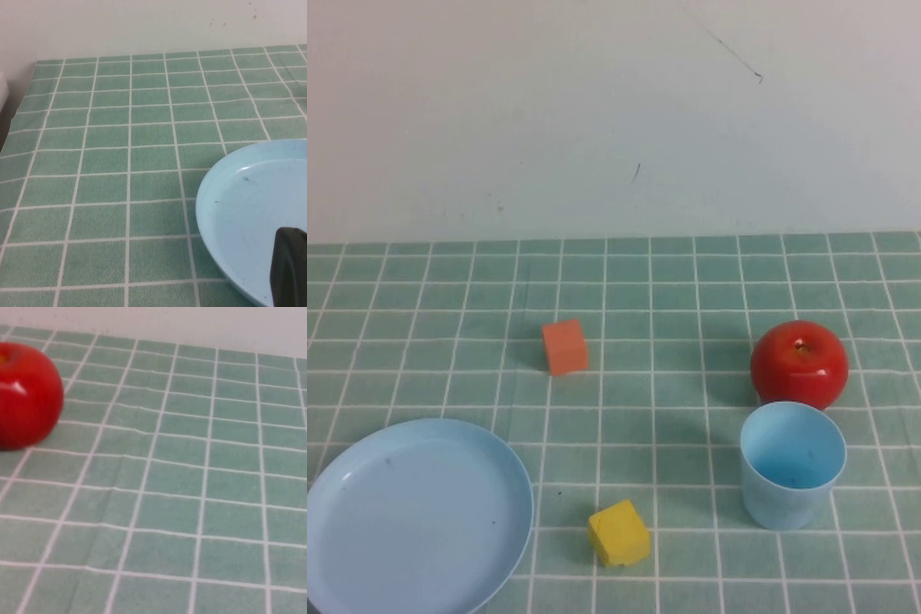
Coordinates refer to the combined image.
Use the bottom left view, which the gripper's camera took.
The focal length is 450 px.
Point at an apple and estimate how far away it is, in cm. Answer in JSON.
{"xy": [17, 395], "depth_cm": 32.9}
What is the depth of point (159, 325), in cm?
53.9
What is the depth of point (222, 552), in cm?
31.1
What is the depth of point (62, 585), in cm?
27.4
